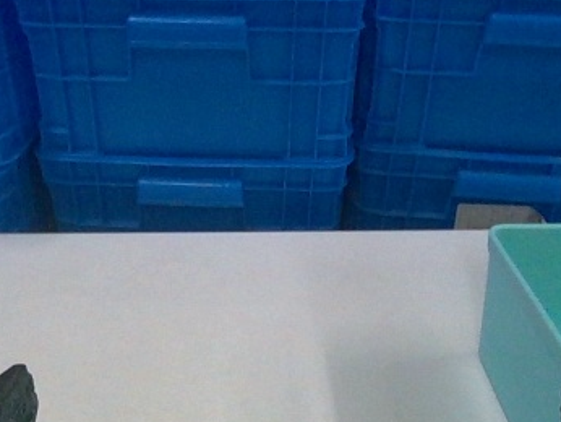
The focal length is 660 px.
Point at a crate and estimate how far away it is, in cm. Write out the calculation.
Pixel: (239, 72)
Edges: (29, 45), (357, 45)
Span in the image = 357 - 29 = 328 px
Real span ~ 29.4 cm
Distance = focal length * real span / span in the image = 660 * 29.4 / 328 = 59.2 cm
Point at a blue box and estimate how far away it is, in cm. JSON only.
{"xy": [526, 72], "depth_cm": 61.9}
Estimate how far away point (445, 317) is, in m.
0.512
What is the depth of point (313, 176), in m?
0.644
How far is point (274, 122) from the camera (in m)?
0.620
